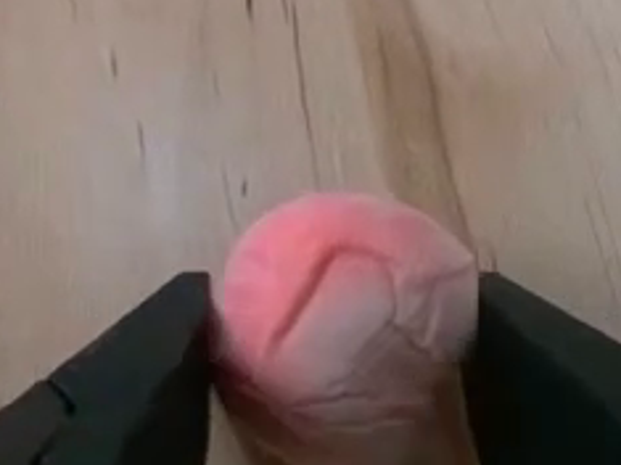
Q1. In this image, is the pink ball at pixel (347, 310) narrower than 5 centimeters?
A1. Yes

Q2. Let me know the depth of the pink ball at pixel (347, 310). [cm] Reply in plain English.
A2. Its depth is about 9.1 centimeters.

